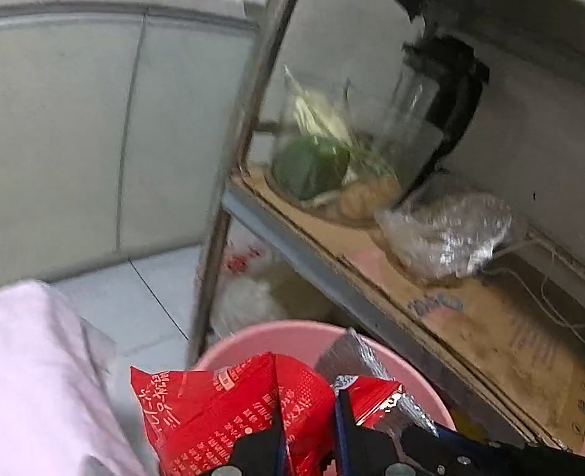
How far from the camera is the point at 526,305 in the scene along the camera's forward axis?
1.433 feet

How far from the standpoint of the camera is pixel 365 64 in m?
0.80

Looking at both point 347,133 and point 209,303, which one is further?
point 209,303

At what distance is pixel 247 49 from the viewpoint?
937mm

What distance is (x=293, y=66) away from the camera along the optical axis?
0.95m

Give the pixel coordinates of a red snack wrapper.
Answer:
(218, 420)

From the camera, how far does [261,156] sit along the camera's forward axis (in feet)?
1.79

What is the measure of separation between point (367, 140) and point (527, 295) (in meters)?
0.31

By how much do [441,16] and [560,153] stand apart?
13.21 inches

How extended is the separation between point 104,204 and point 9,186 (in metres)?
0.27

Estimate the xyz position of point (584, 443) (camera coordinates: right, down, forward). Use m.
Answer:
(0.283, 0.183, 0.246)

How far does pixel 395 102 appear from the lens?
1.975 feet

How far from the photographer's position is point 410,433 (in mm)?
183

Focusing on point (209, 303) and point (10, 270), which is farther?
point (10, 270)

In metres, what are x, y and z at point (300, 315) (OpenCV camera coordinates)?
(0.011, 0.114, 0.550)

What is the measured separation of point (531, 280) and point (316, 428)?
1.829 feet

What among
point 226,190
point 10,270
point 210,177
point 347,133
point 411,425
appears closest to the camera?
point 411,425

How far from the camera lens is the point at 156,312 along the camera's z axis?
3.122 ft
